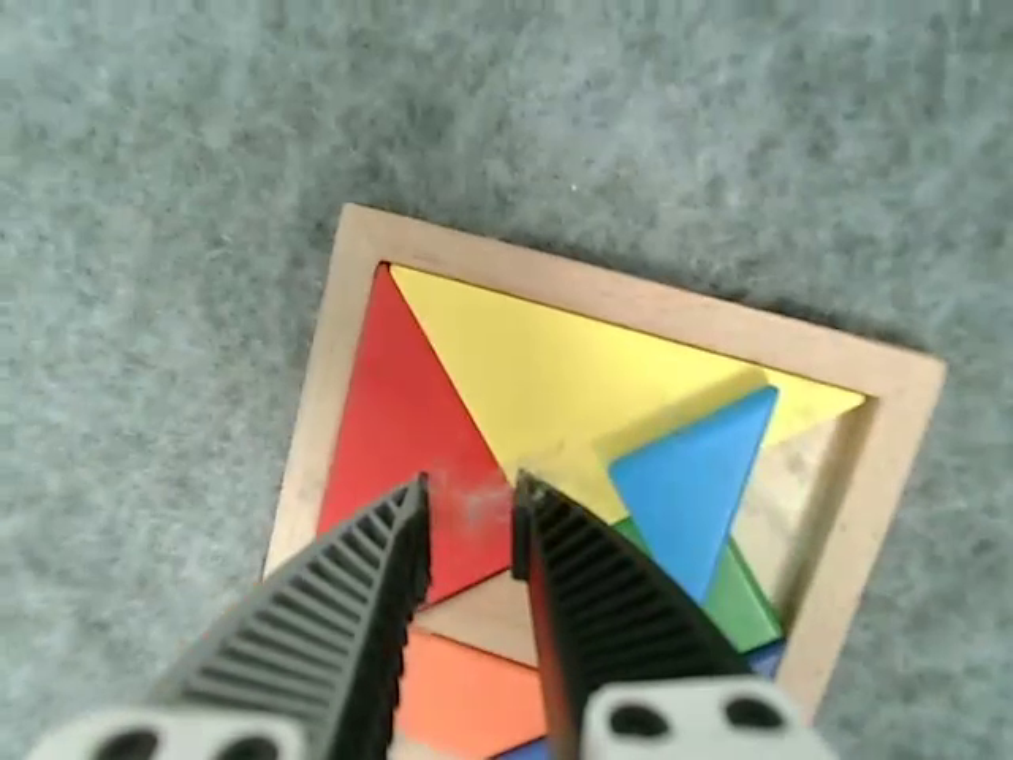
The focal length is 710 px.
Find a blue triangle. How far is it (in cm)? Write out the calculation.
Pixel: (689, 483)
Endpoints: (622, 456), (739, 496)
Apparent span = sqrt((739 - 622)^2 + (496 - 456)^2) = 124 px
Actual span: about 2.4 cm
Depth = focal length * actual span / apparent span = 710 * 2.4 / 124 = 13.7 cm
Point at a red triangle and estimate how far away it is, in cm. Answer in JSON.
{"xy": [388, 418], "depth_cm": 15.0}
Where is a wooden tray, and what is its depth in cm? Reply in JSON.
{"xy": [910, 429], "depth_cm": 13.4}
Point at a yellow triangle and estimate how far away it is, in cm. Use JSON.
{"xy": [554, 372], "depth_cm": 14.2}
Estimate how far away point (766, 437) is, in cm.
14.0
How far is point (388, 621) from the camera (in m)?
0.098
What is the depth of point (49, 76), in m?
0.146
